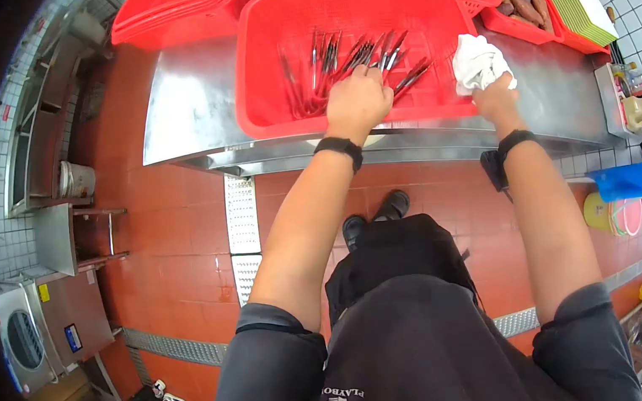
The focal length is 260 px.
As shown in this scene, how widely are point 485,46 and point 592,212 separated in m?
2.019

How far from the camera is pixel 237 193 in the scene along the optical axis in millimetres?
1449

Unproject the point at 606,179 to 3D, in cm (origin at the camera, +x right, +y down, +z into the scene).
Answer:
(134.4, -14.1, 66.2)

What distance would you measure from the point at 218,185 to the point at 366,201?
88.6 cm

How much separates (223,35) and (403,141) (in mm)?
736

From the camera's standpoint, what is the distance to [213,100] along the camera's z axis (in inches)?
24.40

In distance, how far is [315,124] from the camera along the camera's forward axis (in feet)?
1.547

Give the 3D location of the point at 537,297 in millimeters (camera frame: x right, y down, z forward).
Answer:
(225, 104, 188)

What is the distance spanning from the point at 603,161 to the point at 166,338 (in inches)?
119.90

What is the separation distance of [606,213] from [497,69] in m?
1.911

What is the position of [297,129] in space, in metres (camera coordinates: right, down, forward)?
(-0.045, -0.129, 0.465)

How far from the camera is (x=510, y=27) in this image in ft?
1.551

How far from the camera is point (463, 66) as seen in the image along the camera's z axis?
15.99 inches

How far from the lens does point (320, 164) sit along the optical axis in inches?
12.61

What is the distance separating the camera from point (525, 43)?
1.786 ft

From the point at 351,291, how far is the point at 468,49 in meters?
0.558

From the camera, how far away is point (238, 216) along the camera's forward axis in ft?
4.778

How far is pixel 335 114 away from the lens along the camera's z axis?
0.373m
